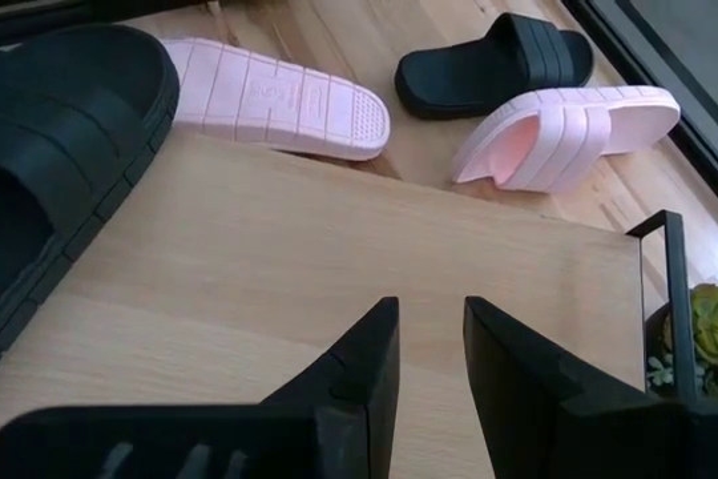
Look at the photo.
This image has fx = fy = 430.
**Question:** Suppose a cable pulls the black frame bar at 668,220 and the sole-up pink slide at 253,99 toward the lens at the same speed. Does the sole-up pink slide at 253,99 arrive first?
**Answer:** No

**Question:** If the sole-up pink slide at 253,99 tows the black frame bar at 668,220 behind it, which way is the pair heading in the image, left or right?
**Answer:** Left

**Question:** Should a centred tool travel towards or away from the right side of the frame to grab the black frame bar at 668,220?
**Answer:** Towards

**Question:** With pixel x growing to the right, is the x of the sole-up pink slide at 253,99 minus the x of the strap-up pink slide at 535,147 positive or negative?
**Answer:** Negative

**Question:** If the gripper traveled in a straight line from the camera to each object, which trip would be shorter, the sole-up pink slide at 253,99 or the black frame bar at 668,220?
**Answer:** The black frame bar

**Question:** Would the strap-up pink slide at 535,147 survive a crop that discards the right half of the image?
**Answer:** No

